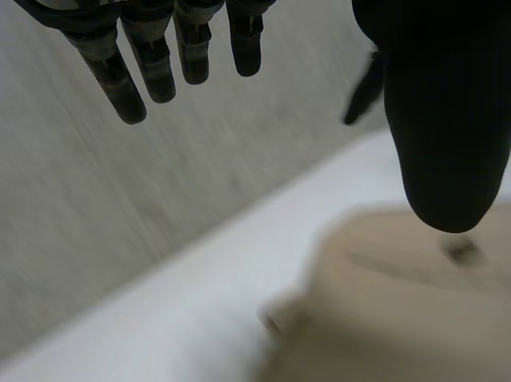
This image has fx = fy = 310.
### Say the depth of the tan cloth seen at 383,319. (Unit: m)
Approximately 0.278 m.

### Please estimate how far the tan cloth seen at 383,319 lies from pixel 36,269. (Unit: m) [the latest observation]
Approximately 0.521 m.

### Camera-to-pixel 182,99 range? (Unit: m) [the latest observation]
Approximately 0.621 m.

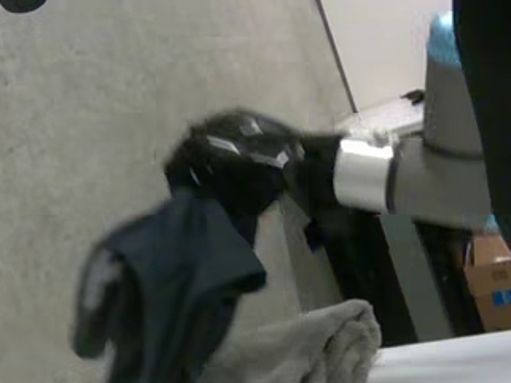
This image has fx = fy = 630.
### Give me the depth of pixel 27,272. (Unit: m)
Approximately 0.876 m.

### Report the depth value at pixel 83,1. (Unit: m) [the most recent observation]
Approximately 1.176 m.

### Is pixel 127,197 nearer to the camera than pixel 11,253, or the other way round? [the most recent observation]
Pixel 11,253.

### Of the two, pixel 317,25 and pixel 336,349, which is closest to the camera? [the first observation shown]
Pixel 336,349.

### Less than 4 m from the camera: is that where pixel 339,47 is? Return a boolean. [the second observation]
True

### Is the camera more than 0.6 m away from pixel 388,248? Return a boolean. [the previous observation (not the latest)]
False

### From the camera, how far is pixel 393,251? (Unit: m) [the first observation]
Approximately 0.365 m.

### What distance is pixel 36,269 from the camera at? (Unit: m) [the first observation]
Approximately 0.503 m.

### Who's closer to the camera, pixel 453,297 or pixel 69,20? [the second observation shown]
Pixel 69,20.

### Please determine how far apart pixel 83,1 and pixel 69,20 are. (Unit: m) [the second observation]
Approximately 0.074 m.

